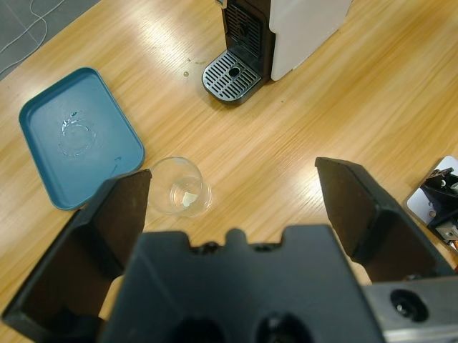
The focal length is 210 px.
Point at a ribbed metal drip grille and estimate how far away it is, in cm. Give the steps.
Location: (226, 87)
Edges: (214, 94), (243, 62)
Size in pixels = √((243 − 214)² + (94 − 62)²) = 43 px
Physical size ≈ 7.3 cm
Distance = focal length × physical size / size in pixels = 210 × 7.3 / 43 = 35.7 cm
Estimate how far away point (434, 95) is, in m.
0.34
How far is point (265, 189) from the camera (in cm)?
32.9
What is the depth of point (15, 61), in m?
1.39
